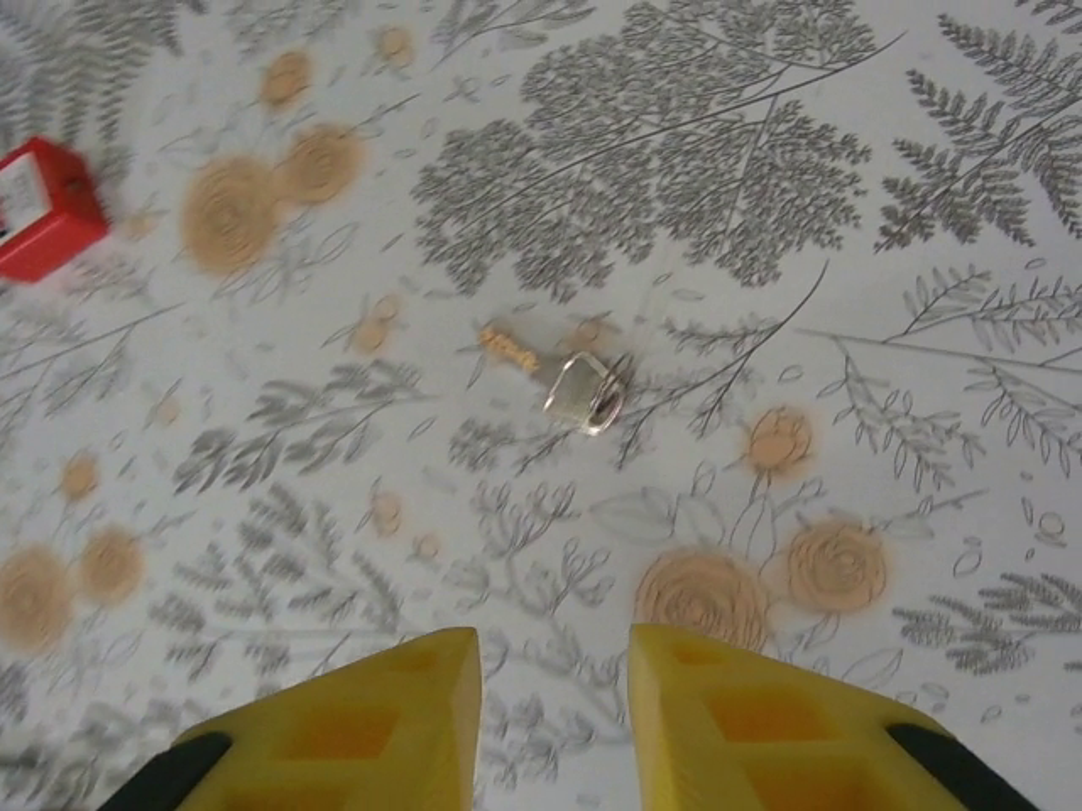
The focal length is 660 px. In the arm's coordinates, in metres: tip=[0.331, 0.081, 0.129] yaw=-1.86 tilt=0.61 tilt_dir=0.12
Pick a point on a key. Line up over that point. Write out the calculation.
Key: pixel (572, 386)
Where the gripper would land: (649, 560)
Offset right in the image ≈ -0.023 m
Offset up in the image ≈ 0.055 m
Image right, in the arm's axes = (cos(yaw), sin(yaw)) = (cos(-1.86), sin(-1.86)) = (-0.285, -0.958)
Image up, in the arm's axes = (-sin(yaw), cos(yaw)) = (0.958, -0.285)
Move = offset right × image right + offset up × image up = -0.023 × (-0.285, -0.958) + 0.055 × (0.958, -0.285) = (0.059, 0.006) m
Target = tip + move = (0.331, 0.081) + (0.059, 0.006) = (0.390, 0.087) m
Length of the move = √(0.059² + 0.006²) = 0.059 m
Lined up before moving (within 0.02 m)? 0.059 ≥ 0.02, so no
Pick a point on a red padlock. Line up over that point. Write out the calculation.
Red padlock: pixel (43, 206)
Where the gripper would land: (649, 560)
Offset right in the image ≈ -0.219 m
Offset up in the image ≈ 0.131 m
Image right, in the arm's axes = (cos(yaw), sin(yaw)) = (cos(-1.86), sin(-1.86)) = (-0.285, -0.958)
Image up, in the arm's axes = (-sin(yaw), cos(yaw)) = (0.958, -0.285)
Move = offset right × image right + offset up × image up = -0.219 × (-0.285, -0.958) + 0.131 × (0.958, -0.285) = (0.188, 0.172) m
Target = tip + move = (0.331, 0.081) + (0.188, 0.172) = (0.519, 0.253) m
Length of the move = √(0.188² + 0.172²) = 0.255 m
Lined up before moving (within 0.02 m)? 0.255 ≥ 0.02, so no
